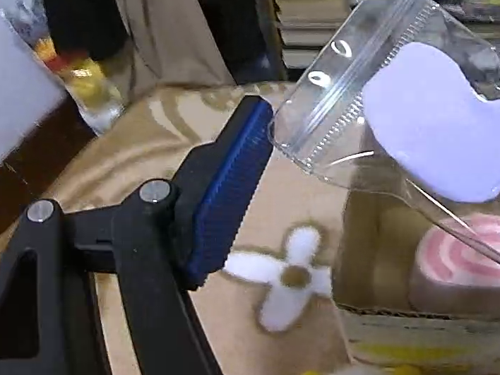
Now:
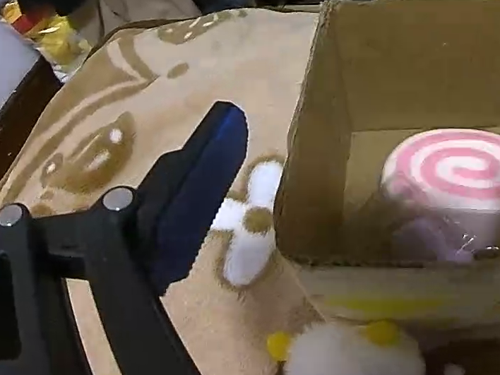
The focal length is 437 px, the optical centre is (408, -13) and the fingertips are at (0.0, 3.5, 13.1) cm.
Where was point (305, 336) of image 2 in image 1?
out of view
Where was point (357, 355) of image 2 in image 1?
out of view
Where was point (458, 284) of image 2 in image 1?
[474, 335]
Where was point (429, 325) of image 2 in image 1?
[446, 373]
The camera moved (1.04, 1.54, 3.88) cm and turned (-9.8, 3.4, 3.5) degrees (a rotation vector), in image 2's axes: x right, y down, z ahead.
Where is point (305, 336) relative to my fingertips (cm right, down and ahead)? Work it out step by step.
Same point in image 1: out of view, so can't triangulate
Estimated depth: about 13.8 cm
Right of the camera: about -4.4 cm
Down from the camera: about 15.0 cm
Offset = (right, down, depth) - fingertips = (-4.4, 15.0, 13.8) - (0.0, 3.5, 13.1) = (-4.4, 11.5, 0.7) cm
Would the fingertips close on that exact spot? no
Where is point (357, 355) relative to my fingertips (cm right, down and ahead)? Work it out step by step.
Same point in image 1: out of view, so can't triangulate
Estimated depth: about 12.8 cm
Right of the camera: about -2.1 cm
Down from the camera: about 14.9 cm
Offset = (right, down, depth) - fingertips = (-2.1, 14.9, 12.8) - (0.0, 3.5, 13.1) = (-2.1, 11.4, -0.3) cm
Would the fingertips close on that exact spot? no
